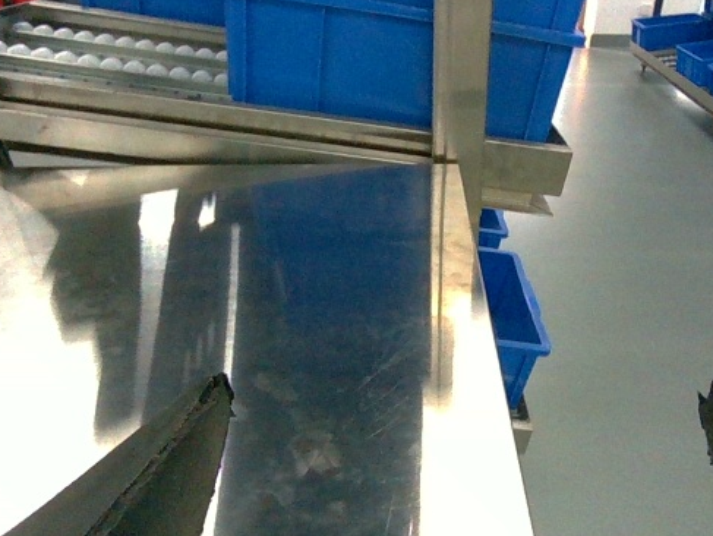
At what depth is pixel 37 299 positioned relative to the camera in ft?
1.685

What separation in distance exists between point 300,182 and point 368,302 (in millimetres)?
269

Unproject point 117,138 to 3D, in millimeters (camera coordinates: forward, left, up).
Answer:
(774, 303, 166)

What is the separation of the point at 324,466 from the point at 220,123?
1.856ft

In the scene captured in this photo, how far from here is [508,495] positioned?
1.054ft

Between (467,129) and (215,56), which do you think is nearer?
(467,129)

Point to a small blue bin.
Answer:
[510,312]

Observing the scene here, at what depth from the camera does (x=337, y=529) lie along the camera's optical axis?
1.022ft

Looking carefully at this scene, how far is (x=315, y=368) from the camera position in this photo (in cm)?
42.1

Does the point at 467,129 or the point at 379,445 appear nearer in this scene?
the point at 379,445

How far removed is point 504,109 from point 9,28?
0.915m

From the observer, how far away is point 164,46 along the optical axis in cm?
112.2

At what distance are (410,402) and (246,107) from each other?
528 mm

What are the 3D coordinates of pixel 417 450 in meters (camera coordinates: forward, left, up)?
(0.352, -0.037, -0.110)

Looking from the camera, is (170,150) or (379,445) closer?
(379,445)

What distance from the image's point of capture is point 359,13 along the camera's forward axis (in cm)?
74.8

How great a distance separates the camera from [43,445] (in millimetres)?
375

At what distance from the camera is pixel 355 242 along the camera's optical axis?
0.584m
